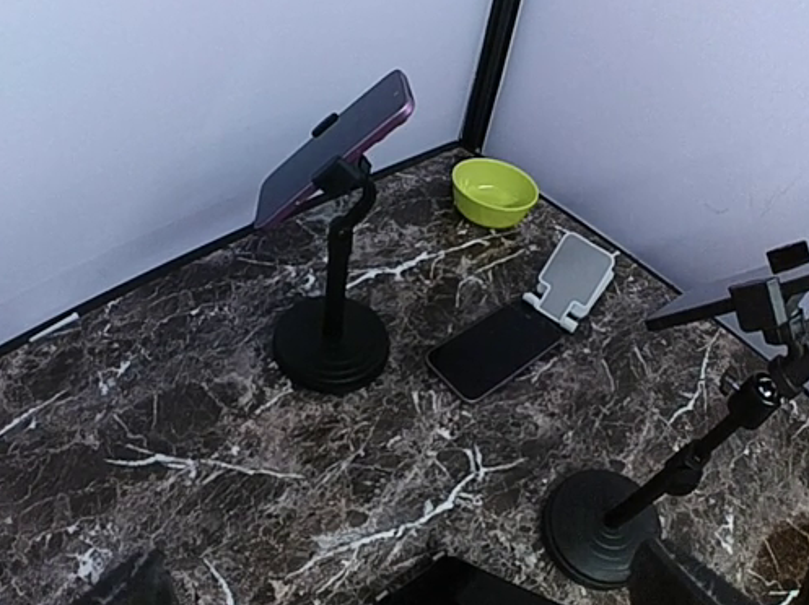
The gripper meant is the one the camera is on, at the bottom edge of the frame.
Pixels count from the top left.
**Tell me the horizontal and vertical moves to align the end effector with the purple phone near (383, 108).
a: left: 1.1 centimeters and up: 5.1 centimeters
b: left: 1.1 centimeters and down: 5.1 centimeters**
a

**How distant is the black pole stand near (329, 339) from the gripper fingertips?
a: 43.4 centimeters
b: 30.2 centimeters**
a

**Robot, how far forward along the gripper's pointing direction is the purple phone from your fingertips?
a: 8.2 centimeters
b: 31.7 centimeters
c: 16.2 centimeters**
b

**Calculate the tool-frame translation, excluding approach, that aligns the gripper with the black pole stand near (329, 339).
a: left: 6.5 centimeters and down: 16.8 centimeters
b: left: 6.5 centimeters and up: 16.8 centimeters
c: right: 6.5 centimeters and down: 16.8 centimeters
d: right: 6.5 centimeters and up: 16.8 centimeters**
a

